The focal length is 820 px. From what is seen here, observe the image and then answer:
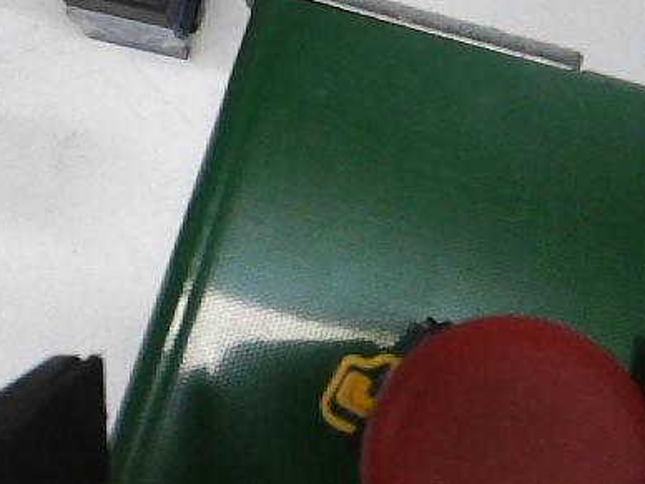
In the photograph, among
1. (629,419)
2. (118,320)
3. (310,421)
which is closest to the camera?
(629,419)

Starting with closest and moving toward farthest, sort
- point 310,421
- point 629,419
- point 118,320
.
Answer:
1. point 629,419
2. point 310,421
3. point 118,320

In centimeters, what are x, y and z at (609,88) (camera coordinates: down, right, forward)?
(-3.5, 6.6, 18.6)

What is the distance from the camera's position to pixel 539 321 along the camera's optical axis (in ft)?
0.349

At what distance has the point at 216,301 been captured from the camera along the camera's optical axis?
181mm

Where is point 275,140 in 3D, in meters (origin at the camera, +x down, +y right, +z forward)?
(-0.023, -0.011, 0.186)

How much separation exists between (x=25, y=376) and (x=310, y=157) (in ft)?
0.302

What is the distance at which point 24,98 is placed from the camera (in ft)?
0.868

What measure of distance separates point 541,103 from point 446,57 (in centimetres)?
2.4

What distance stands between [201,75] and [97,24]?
1.36 inches

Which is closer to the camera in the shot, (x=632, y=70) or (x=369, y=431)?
(x=369, y=431)

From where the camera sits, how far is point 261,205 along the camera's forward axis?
0.184 m

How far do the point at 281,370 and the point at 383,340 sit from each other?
0.023m

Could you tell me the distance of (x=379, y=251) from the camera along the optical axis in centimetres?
18.2

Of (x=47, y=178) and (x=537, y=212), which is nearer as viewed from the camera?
(x=537, y=212)

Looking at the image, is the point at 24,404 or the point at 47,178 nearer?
the point at 24,404

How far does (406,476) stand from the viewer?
0.327 feet

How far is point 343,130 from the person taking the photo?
0.611ft

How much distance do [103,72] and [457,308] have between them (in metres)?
0.148

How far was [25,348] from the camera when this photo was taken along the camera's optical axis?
0.251 m

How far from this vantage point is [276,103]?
18.8cm

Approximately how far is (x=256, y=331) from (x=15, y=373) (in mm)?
105

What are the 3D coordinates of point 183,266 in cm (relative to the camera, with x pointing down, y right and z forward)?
(0.5, -3.1, 18.3)
